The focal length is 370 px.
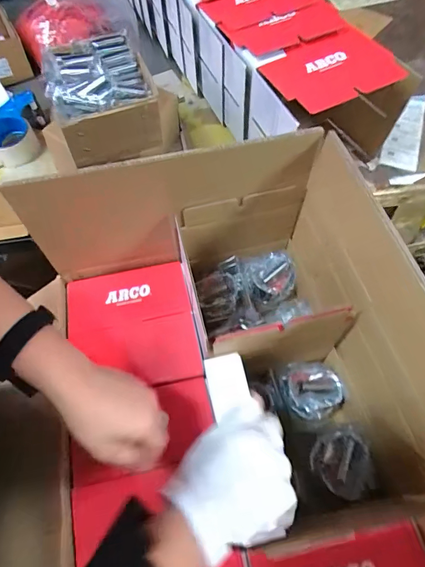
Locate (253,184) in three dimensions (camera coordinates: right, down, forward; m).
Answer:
(0.051, -0.125, 0.456)

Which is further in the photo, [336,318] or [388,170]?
[388,170]

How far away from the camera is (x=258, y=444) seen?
354 mm

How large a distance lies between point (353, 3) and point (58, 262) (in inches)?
38.86

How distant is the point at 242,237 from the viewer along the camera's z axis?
0.550 m

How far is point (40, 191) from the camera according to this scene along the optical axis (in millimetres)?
388

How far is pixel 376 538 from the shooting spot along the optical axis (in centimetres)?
41.8

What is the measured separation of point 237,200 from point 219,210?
27mm

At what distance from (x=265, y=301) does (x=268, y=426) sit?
246 mm

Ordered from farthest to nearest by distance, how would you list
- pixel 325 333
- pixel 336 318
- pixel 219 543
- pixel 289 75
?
1. pixel 289 75
2. pixel 325 333
3. pixel 336 318
4. pixel 219 543

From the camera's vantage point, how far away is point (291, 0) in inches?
23.25

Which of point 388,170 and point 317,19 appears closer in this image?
point 317,19

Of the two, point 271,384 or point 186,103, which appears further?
point 186,103

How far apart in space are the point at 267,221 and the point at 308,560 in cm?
38.7

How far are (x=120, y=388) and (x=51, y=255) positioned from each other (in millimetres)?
238

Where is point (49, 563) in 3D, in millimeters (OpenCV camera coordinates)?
(-190, 322, 445)

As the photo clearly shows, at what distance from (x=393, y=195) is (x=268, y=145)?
34.6cm

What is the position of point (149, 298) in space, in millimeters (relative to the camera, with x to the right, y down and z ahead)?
(-94, 22, 539)

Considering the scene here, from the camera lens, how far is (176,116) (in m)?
0.667

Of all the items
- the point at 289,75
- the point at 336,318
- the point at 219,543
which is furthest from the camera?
the point at 289,75

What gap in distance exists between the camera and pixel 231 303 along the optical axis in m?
0.588

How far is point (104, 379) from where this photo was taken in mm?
360

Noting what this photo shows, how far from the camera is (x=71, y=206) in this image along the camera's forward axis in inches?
16.70
